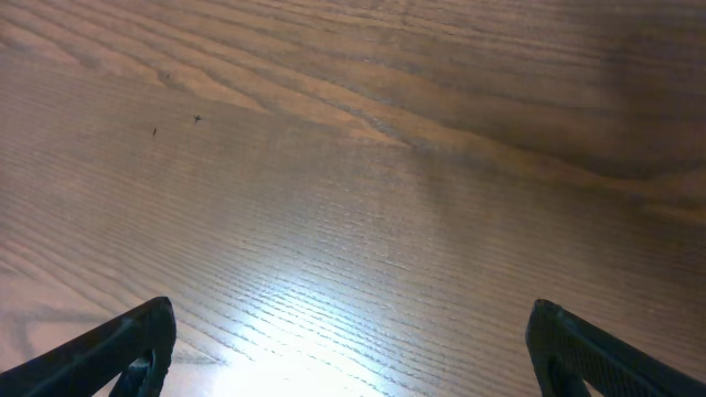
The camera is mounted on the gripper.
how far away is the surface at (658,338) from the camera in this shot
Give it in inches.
7.8 inches
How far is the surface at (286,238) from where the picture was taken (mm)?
249 millimeters
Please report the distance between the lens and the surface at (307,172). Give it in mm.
250 millimeters
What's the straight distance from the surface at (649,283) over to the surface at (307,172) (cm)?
21.7 centimeters
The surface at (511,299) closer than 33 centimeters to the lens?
yes
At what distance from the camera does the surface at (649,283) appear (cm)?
20.2 centimeters
